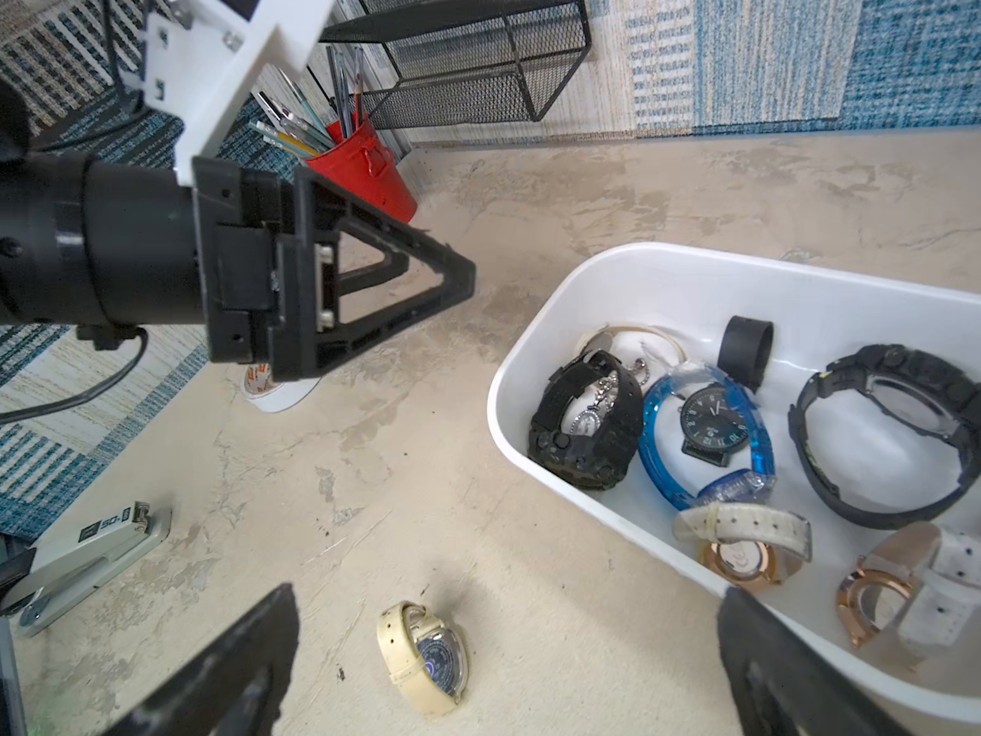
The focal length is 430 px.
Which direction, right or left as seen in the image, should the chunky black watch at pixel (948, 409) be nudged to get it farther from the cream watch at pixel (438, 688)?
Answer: Right.
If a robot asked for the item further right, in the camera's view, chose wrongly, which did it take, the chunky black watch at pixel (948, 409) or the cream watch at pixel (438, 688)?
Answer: The cream watch.
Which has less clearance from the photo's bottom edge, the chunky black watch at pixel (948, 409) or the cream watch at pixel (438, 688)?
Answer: The cream watch.
